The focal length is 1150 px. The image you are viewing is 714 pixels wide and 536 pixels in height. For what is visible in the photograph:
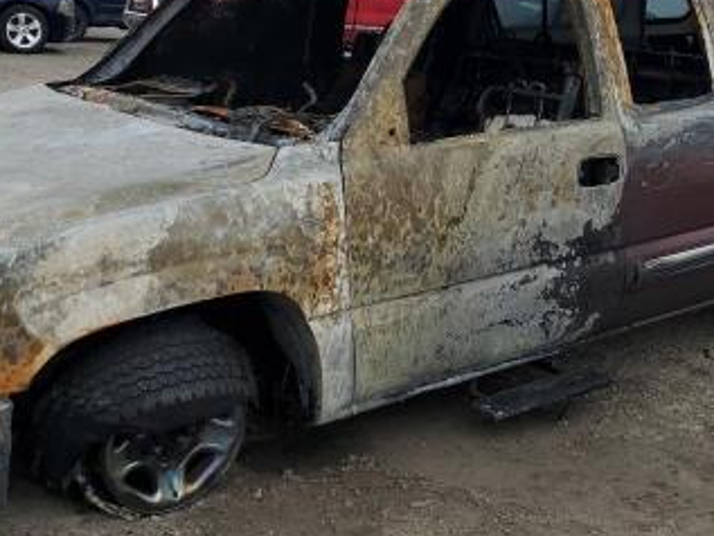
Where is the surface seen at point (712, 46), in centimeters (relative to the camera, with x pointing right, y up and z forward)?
(137, 86, 440)

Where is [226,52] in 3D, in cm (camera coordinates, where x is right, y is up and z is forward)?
(-53, 87, 460)

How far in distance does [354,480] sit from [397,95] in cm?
127

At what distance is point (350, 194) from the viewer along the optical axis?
3.41m

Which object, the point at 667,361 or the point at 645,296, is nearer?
the point at 645,296

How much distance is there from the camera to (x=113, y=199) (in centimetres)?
312

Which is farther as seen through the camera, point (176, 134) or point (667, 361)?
point (667, 361)

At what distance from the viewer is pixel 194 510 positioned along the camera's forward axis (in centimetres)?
352

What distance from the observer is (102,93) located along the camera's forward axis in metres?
4.31

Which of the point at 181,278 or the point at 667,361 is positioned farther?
the point at 667,361

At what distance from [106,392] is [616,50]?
2173 mm

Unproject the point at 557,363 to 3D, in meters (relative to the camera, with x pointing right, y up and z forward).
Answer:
(0.78, -0.37, 4.48)

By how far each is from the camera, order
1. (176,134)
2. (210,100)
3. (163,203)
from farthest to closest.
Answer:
(210,100) > (176,134) > (163,203)

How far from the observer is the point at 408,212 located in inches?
139

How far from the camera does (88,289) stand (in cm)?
298

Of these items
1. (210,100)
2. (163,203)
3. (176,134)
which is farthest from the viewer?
(210,100)

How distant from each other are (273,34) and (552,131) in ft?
4.45

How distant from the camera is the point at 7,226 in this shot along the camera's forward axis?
2.98 meters

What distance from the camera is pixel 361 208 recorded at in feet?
11.3

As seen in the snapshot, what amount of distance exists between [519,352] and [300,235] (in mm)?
1057

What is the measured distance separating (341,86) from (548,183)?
2.77ft

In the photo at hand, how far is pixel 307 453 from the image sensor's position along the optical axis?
13.1 feet

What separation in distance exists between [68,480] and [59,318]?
58cm
